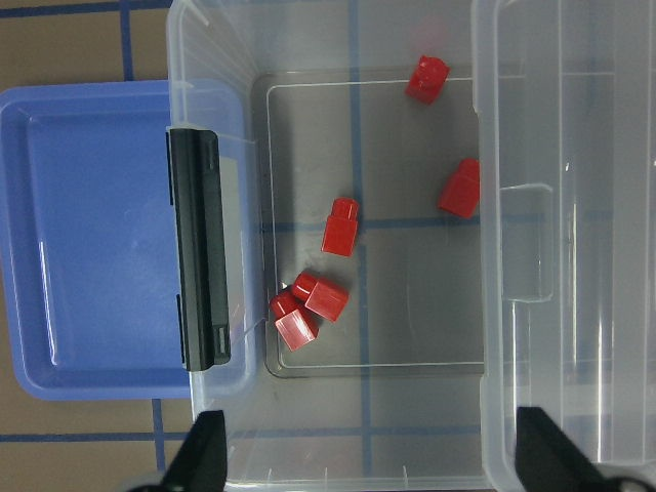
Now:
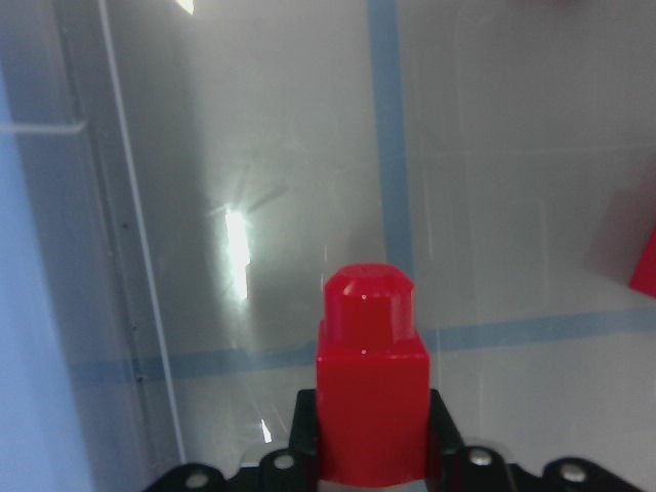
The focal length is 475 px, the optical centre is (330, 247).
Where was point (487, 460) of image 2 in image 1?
on the gripper
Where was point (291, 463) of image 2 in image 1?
on the gripper
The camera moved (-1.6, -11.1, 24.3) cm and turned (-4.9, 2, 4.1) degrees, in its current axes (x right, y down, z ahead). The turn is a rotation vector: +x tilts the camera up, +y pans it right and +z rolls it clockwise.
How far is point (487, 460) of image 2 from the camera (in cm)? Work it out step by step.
Match in image 1: it moves with the camera, so can't triangulate
Estimated depth ≈ 11.1 cm
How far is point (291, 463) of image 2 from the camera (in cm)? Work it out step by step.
Match in image 1: it moves with the camera, so can't triangulate
Estimated depth ≈ 11.2 cm
